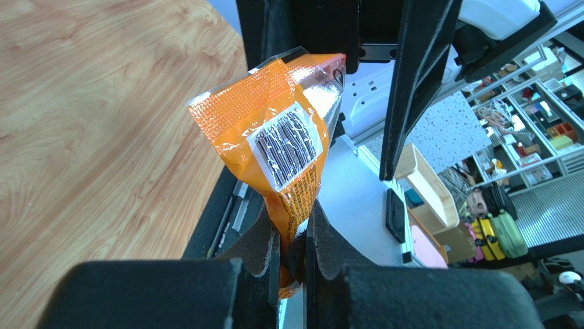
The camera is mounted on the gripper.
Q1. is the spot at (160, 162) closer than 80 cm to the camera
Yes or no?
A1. yes

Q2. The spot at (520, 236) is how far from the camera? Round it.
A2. 323 cm

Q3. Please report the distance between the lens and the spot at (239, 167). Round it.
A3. 9 cm

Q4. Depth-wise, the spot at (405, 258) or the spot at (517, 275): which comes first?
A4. the spot at (405, 258)

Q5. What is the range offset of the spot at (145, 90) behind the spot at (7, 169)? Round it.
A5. 15 cm

